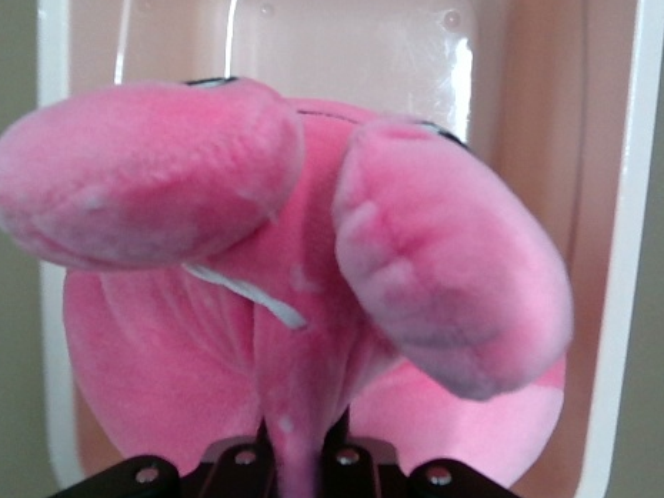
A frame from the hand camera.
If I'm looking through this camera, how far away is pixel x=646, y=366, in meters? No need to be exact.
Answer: 0.36m
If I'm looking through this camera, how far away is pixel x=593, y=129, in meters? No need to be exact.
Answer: 0.24m
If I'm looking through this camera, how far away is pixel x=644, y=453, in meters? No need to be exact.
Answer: 0.37m
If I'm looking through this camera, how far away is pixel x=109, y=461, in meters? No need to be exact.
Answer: 0.24m
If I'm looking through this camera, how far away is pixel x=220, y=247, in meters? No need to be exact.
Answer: 0.14m
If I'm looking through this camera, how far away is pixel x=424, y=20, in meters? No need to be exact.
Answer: 0.33m
